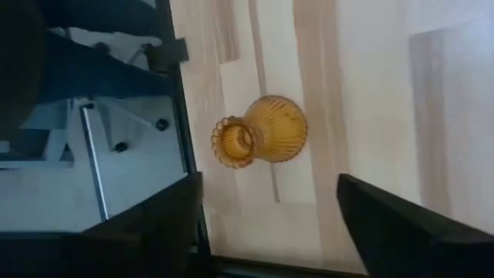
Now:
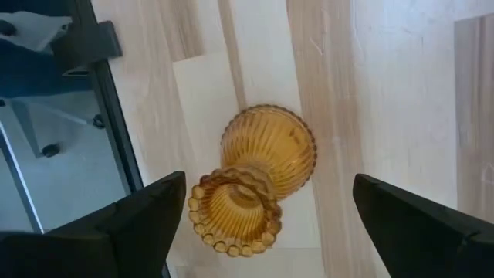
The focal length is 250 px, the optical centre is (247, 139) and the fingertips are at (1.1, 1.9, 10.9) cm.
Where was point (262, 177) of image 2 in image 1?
[258, 133]
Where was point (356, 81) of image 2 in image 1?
[341, 80]
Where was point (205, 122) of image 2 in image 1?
[238, 104]
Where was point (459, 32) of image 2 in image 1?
[413, 43]
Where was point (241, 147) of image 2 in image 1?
[255, 115]
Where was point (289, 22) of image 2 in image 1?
[296, 39]
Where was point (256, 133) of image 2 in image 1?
[266, 109]
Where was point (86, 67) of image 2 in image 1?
[166, 68]
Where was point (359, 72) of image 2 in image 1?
[343, 74]
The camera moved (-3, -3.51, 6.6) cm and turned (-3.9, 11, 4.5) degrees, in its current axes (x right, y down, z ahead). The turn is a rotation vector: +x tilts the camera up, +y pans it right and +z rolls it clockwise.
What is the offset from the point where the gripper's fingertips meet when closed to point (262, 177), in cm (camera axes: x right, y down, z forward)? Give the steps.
Match in image 1: (258, 133)
Lens distortion: small
With the camera's turn undone = (258, 133) rotated by (3.9, -11, -4.5) degrees = (209, 117)
Shift in y = 117 − 177 = -60 px
Pixels from centre = 117 − 139 = -22 px
Depth = (focal length × move down − pixels from centre × move ahead) ÷ shift = (250 × (-3.51) − (-22) × 6.6) ÷ (-60) = (-877.5 − (-145.2)) ÷ (-60) = -732.3 ÷ (-60) = 12.2 cm
Right of the camera = (x − centre x) × depth ÷ focal length = (262 − 247) × 12.2 ÷ 250 = 0.7 cm
Down from the camera = (y − centre y) × depth ÷ focal length = (177 − 139) × 12.2 ÷ 250 = 1.9 cm
Offset = (right, down, depth) − fingertips = (0.7, 1.9, 12.2) − (1.1, 1.9, 10.9) = (-0.4, 0.0, 1.3) cm
Is that point where the fingertips would close? maybe
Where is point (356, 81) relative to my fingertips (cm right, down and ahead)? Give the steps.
Match in image 1: (341, 80)
Lens distortion: small
With the camera's turn undone = (341, 80) rotated by (3.9, -11, -4.5) degrees = (285, 60)
Shift in x = 285 − 356 = -71 px
Pixels from centre = 285 − 247 = 38 px
Depth = (focal length × move right − pixels from centre × move ahead) ÷ shift = (250 × (-3) − 38 × 6.6) ÷ (-71) = (-750 − 250.8) ÷ (-71) = -1000.8 ÷ (-71) = 14.1 cm
Right of the camera = (x − centre x) × depth ÷ focal length = (356 − 247) × 14.1 ÷ 250 = 6.1 cm
Down from the camera = (y − centre y) × depth ÷ focal length = (81 − 139) × 14.1 ÷ 250 = -3.3 cm
Offset = (right, down, depth) − fingertips = (6.1, -3.3, 14.1) − (1.1, 1.9, 10.9) = (5.0, -5.2, 3.2) cm
Is that point where the fingertips would close? no
